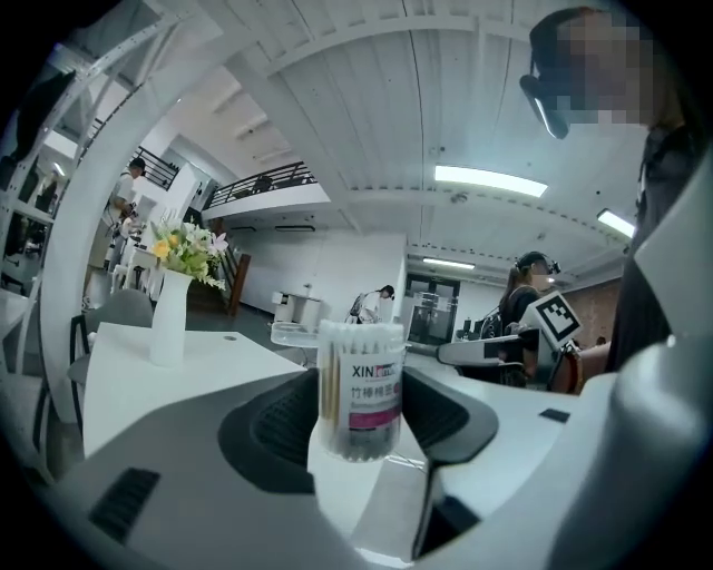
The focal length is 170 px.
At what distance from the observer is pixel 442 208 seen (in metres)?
2.453

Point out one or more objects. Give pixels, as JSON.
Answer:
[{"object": "cotton swab container", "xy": [359, 385]}]

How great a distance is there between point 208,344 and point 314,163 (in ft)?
7.472

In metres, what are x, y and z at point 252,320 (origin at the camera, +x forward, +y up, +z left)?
(3.081, -0.634, 2.121)

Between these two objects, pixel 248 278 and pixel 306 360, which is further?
pixel 248 278

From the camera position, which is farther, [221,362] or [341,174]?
[341,174]

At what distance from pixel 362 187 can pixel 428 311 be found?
4.305m

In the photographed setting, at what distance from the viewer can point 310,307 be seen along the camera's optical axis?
11.153 ft

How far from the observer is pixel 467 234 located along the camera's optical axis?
2.937 m

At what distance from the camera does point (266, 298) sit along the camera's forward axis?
422.5cm

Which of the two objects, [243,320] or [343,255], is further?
[343,255]

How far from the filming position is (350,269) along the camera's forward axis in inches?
145.96

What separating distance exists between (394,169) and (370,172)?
35.1 cm

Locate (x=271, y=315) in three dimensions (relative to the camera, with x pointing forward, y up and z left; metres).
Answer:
(4.077, -0.695, 2.220)

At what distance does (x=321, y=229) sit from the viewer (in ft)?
13.567

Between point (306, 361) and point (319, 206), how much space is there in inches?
102.94

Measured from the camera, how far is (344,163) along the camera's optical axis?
2.001m

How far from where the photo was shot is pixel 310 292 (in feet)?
12.743
